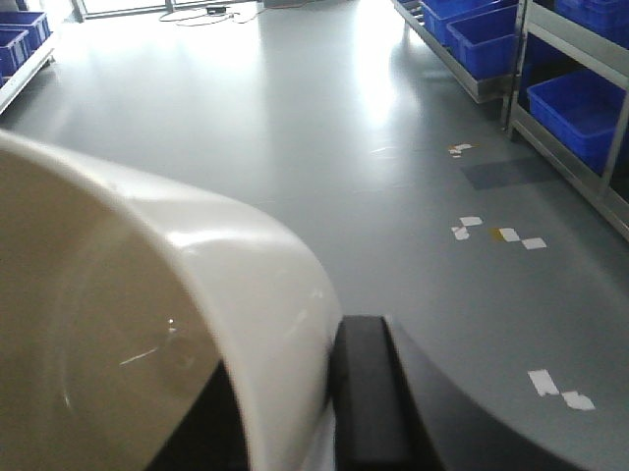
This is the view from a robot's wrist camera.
From where the picture was taken, the white bin at (x=148, y=295) is about 0.5 ft away.
The camera's distance to the spot at pixel (x=246, y=154) is greater than its distance to the spot at pixel (x=607, y=60) by 2.7 ft.
In this image, the depth of the spot at pixel (x=445, y=273) is roughly 5.0 ft.
